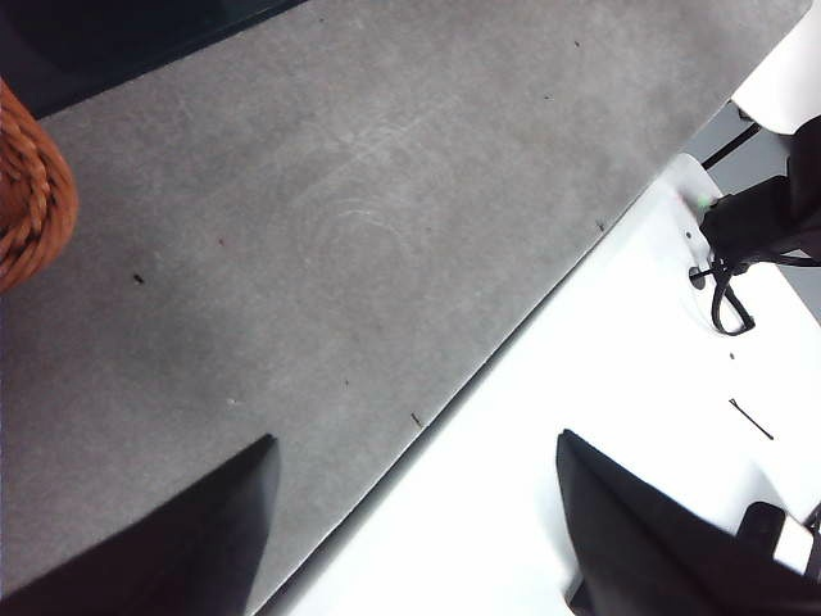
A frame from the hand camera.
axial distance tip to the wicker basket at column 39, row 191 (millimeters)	104
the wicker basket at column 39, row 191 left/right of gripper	left
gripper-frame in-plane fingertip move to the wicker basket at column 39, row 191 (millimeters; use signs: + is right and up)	-136, 37
